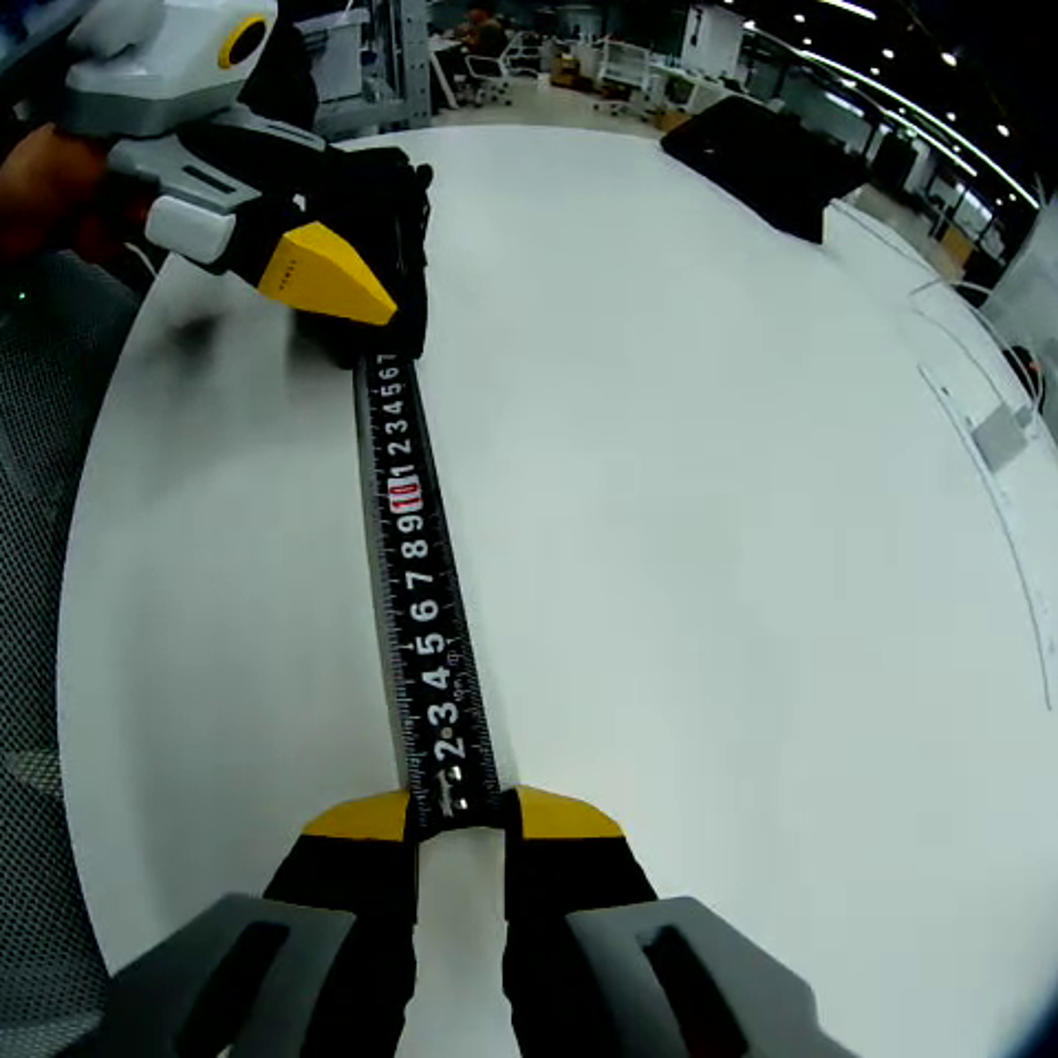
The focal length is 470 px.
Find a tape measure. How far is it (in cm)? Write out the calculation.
Position in the image: (430, 673)
Endpoints: (378, 600), (457, 585)
Span in the image = √((457 − 378)² + (600 − 585)²) = 80 px
Actual span ≈ 2.2 cm
Depth = focal length × actual span / span in the image = 470 × 2.2 / 80 = 12.9 cm
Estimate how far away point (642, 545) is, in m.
0.15
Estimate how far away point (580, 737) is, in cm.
12.9
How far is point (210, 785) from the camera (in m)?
0.12
